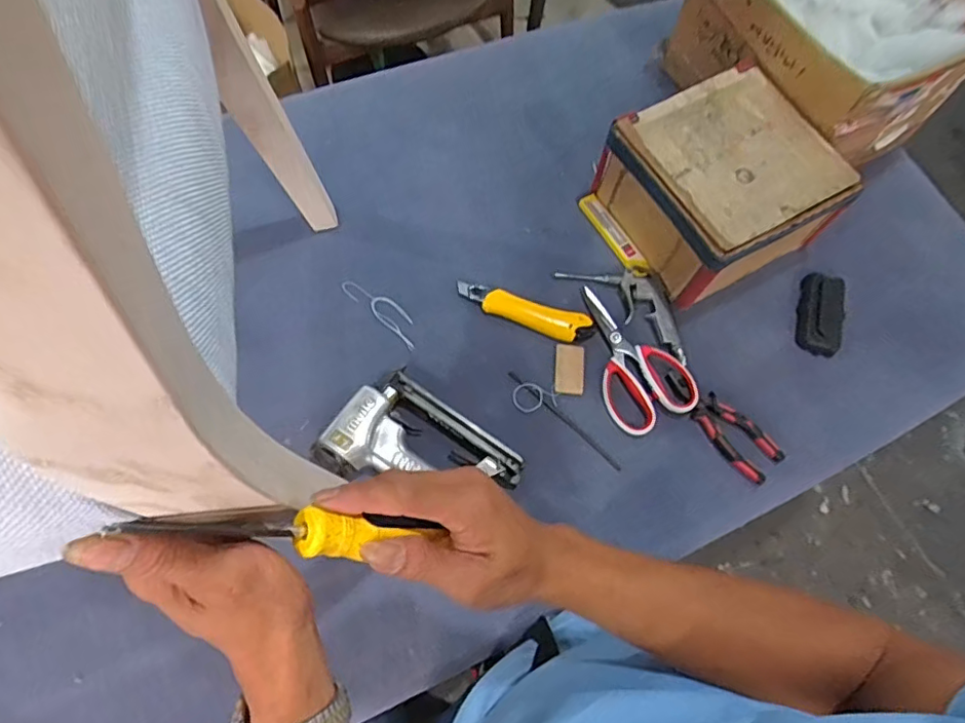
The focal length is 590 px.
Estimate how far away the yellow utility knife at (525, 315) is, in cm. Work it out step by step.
Opposite edges: (457, 291), (591, 330)
Physical span parallel to the image plane ≈ 17.1 cm
Span in pixels = sqrt((591 - 457)^2 + (330 - 291)^2) = 140 px
Distance from the camera = focal length * physical span / span in pixels = 590 * 17.1 / 140 = 72.1 cm
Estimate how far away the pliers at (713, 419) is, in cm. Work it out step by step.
Opposite edges: (666, 381), (765, 476)
Physical span parallel to the image plane ≈ 15.9 cm
Span in pixels = sqrt((765 - 666)^2 + (476 - 381)^2) = 137 px
Distance from the camera = focal length * physical span / span in pixels = 590 * 15.9 / 137 = 68.5 cm
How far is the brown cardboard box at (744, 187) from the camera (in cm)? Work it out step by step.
Opposite edges: (619, 257), (832, 146)
Physical span parallel to the image plane ≈ 30.4 cm
Span in pixels = sqrt((832 - 619)^2 + (257 - 146)^2) = 240 px
Distance from the camera = focal length * physical span / span in pixels = 590 * 30.4 / 240 = 74.7 cm
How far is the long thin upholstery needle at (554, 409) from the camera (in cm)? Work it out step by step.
Opposite edges: (512, 397), (620, 465)
Physical span parallel to the image plane ≈ 14.8 cm
Span in pixels = sqrt((620 - 512)^2 + (465 - 397)^2) = 128 px
Distance from the camera = focal length * physical span / span in pixels = 590 * 14.8 / 128 = 68.2 cm
